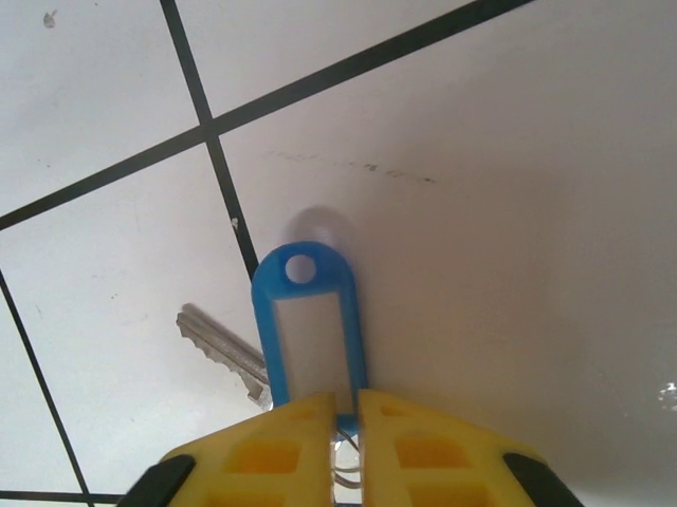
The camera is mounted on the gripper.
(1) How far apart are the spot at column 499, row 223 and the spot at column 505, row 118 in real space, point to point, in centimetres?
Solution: 1.9 centimetres
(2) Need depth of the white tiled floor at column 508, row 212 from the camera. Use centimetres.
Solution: 7.7 centimetres
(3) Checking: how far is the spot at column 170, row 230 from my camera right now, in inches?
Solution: 4.2 inches
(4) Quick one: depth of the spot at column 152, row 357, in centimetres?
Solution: 12.1 centimetres
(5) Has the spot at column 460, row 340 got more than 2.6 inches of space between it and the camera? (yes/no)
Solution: Yes
